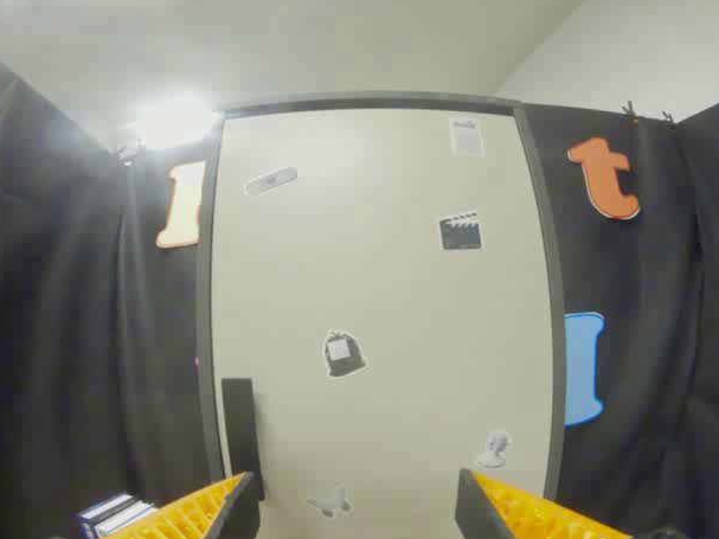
The tall white shoe cabinet at (378, 358) lies at roughly 34.9 centimeters from the camera.
The black upright handle at (239, 429) lies at roughly 30.8 centimeters from the camera.
Seen from the camera, the surface at (111, 359) lies at a depth of 82.4 centimeters.
The surface at (175, 139) is at a depth of 117.7 centimeters.
